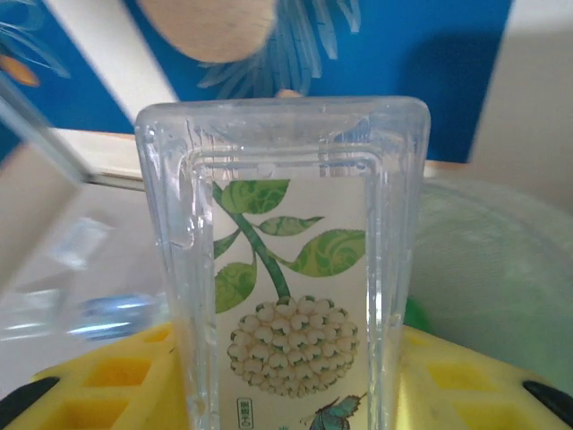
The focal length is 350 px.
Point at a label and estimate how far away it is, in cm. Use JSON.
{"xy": [289, 246], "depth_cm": 6.8}
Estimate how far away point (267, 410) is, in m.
0.070
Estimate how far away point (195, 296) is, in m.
0.070
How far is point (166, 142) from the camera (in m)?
0.067
